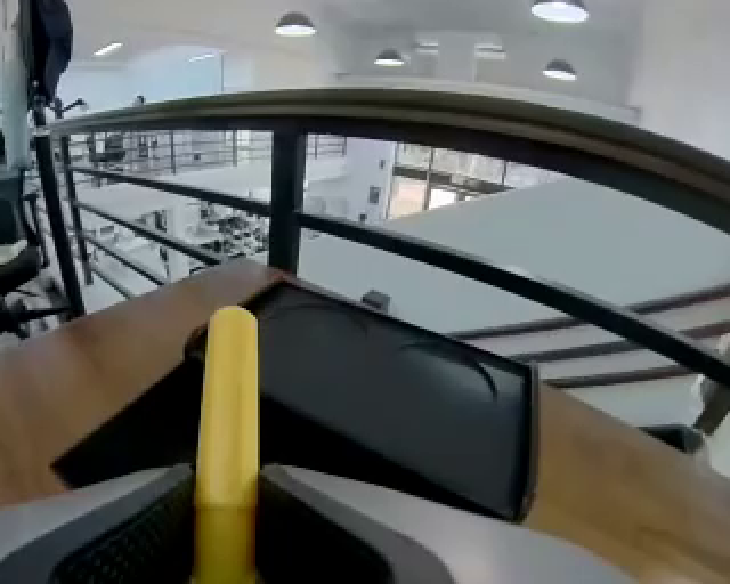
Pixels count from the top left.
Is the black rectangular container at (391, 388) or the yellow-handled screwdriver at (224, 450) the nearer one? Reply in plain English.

Weighing the black rectangular container at (391, 388) against the yellow-handled screwdriver at (224, 450) for camera distance, the nearer is the yellow-handled screwdriver.

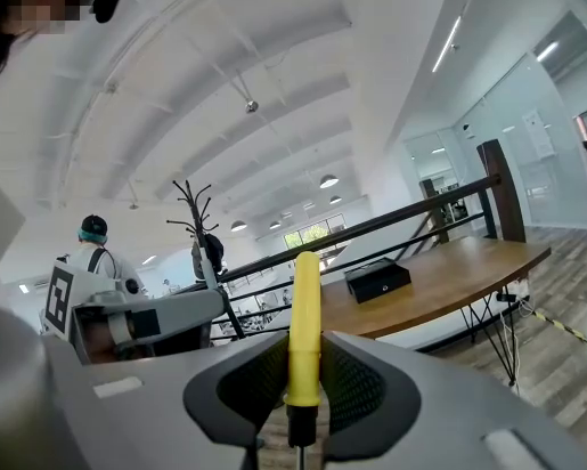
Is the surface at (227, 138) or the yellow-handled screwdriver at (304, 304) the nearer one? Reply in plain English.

Weighing the surface at (227, 138) against the yellow-handled screwdriver at (304, 304) for camera distance, the nearer is the yellow-handled screwdriver at (304, 304).

